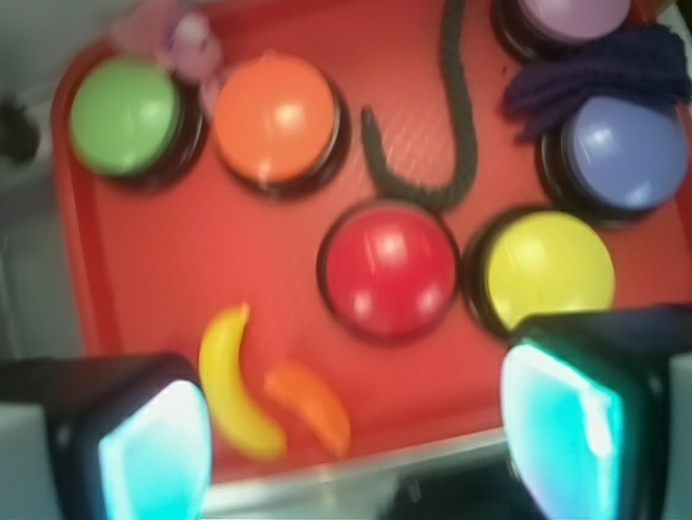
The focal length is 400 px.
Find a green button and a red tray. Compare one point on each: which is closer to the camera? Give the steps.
Green button: pixel (126, 107), depth ~ 23.4 cm
Red tray: pixel (160, 259), depth ~ 25.9 cm
Compare the depths: 23.4 < 25.9
Answer: green button
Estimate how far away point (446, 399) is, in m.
0.243
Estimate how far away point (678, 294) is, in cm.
24.1
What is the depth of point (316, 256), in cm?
25.4
